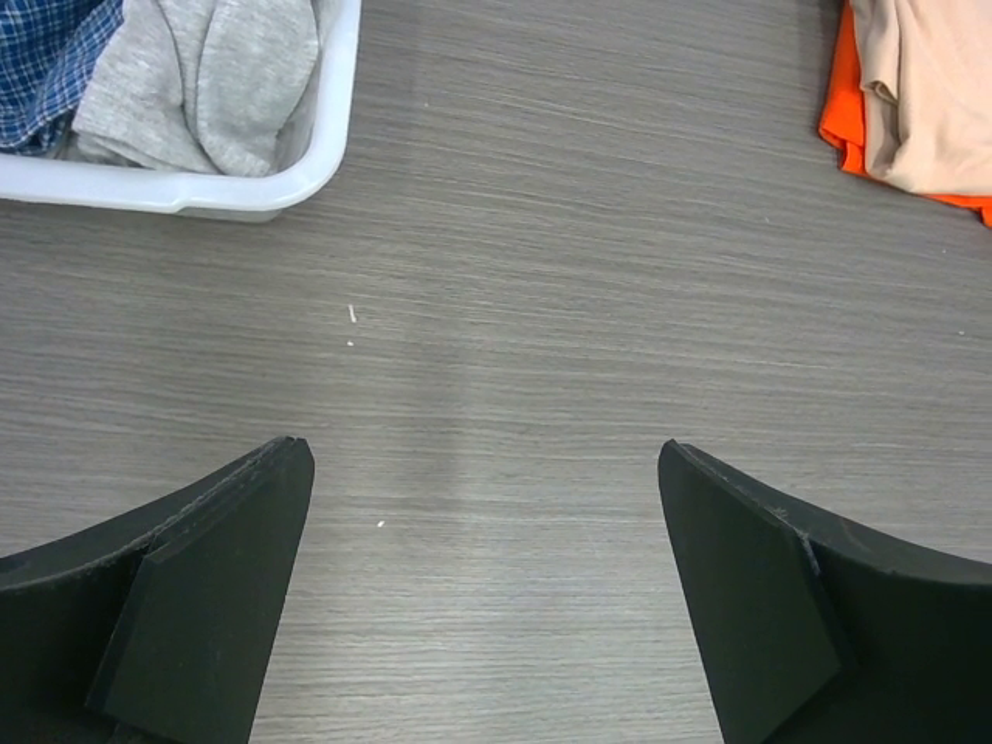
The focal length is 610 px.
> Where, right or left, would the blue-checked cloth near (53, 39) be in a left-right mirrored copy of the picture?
right
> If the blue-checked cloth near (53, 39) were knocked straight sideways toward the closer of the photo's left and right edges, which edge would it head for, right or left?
left
